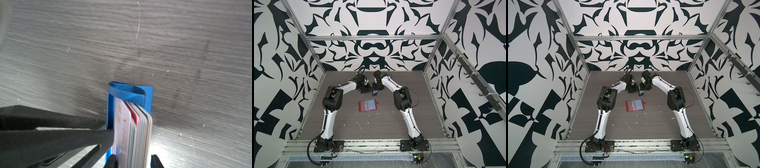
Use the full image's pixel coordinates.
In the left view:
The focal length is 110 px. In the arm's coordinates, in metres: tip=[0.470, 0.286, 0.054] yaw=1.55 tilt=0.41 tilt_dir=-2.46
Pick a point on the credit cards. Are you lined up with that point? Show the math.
Credit cards: pixel (133, 133)
Where the gripper would land: (135, 159)
Gap right in the image ~ 0.003 m
Gap up in the image ~ 0.031 m
Image right, in the arm's axes = (cos(yaw), sin(yaw)) = (cos(1.55), sin(1.55)) = (0.021, 1.000)
Image up, in the arm's axes = (-sin(yaw), cos(yaw)) = (-1.000, 0.021)
Move = gap right * image right + gap up * image up = 0.003 * (0.021, 1.000) + 0.031 * (-1.000, 0.021) = (-0.031, 0.004) m
Goal = tip + move = (0.470, 0.286) + (-0.031, 0.004) = (0.439, 0.290) m
Distance to move = sqrt((-0.031)**2 + 0.004**2) = 0.031 m
Lined up (within 0.02 m)? 0.031 >= 0.02, so no
